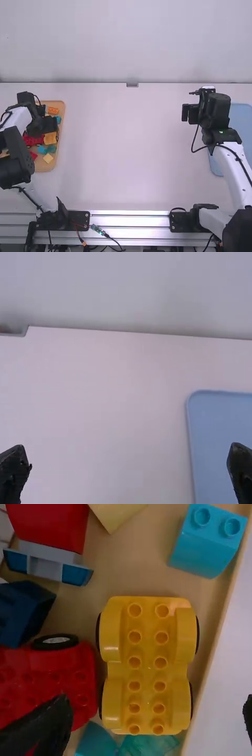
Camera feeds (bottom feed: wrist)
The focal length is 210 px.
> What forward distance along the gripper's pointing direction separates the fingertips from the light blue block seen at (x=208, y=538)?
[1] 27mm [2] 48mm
2
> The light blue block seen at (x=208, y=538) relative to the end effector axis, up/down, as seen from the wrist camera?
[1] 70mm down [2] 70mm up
2
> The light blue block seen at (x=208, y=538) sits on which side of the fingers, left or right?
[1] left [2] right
2
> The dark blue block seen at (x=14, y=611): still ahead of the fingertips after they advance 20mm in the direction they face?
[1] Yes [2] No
1
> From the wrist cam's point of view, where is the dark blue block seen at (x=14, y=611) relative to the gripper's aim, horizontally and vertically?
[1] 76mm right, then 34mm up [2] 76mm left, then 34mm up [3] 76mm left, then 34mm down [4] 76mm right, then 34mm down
2
